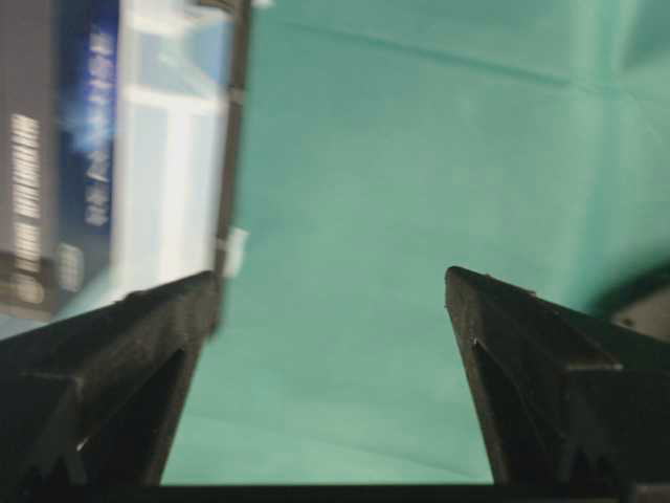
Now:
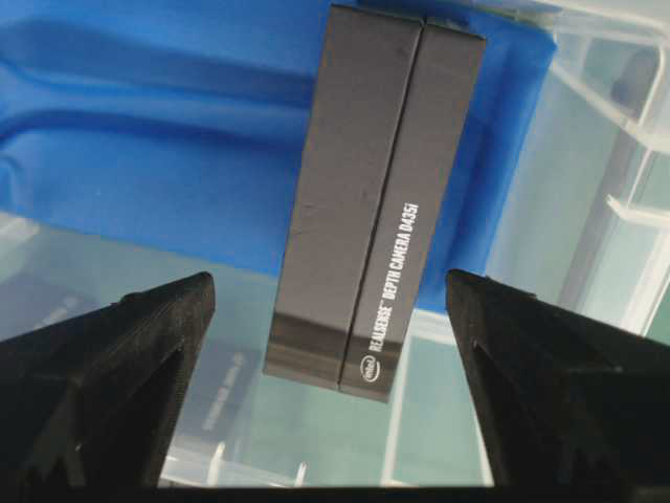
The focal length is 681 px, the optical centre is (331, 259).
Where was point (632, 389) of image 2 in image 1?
on the gripper
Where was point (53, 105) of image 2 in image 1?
out of view
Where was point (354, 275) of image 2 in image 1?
out of view
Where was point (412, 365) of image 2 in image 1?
hidden
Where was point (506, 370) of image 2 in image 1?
on the gripper
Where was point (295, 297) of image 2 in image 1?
out of view
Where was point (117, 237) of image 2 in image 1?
out of view
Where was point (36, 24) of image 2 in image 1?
out of view
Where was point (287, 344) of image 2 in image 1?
out of view
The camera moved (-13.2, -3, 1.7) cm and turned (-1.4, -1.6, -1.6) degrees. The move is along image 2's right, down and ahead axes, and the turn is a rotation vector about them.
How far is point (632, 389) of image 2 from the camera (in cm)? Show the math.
Same point in image 1: it moves with the camera, so can't triangulate
Depth by eye ~ 8.6 cm
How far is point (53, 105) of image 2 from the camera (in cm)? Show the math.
Same point in image 1: out of view, so can't triangulate
Depth by eye ~ 32.5 cm
